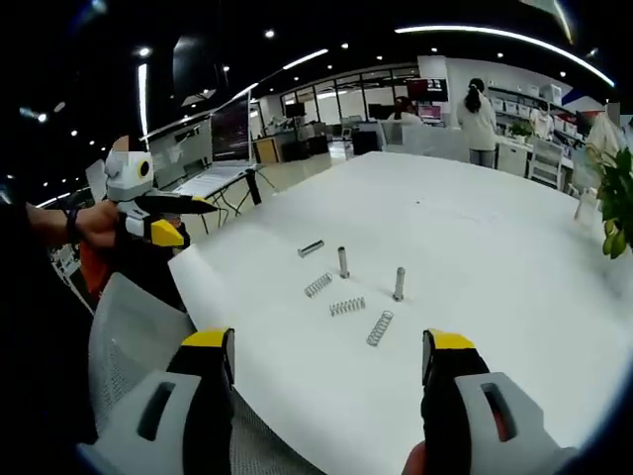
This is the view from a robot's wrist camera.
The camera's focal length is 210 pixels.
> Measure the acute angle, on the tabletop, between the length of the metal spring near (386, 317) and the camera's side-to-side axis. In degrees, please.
53 degrees
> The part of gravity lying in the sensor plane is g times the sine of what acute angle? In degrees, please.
58 degrees
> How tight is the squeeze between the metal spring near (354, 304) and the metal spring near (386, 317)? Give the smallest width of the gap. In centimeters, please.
3.2 centimeters
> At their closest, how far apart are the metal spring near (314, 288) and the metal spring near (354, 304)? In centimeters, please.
4.1 centimeters
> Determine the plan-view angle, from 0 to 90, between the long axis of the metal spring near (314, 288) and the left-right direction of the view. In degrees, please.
41 degrees
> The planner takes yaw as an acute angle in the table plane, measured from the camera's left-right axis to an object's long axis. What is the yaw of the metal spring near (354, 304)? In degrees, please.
9 degrees
